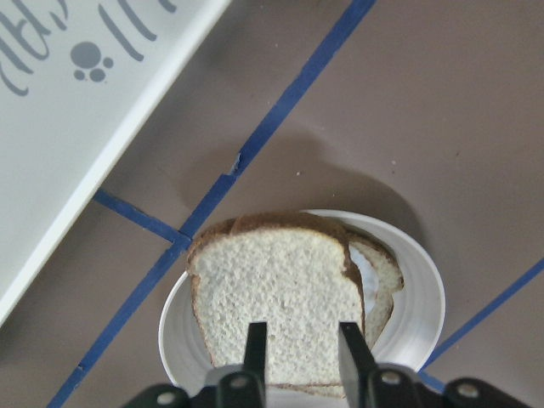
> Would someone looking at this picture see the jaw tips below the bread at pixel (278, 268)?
Yes
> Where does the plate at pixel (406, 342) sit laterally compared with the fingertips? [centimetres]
9.0 to the right
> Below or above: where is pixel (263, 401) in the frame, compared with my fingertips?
Below
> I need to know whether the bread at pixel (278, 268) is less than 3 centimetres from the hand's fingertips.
No
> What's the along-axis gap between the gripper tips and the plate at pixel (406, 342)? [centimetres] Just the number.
13.7
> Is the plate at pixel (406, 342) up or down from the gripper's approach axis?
down
